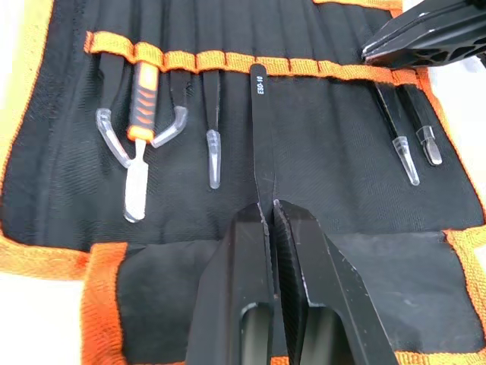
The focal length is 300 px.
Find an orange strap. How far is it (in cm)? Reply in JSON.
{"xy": [99, 42], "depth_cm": 13.1}
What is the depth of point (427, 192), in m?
0.139
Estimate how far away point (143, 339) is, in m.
0.095
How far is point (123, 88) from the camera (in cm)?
13.0
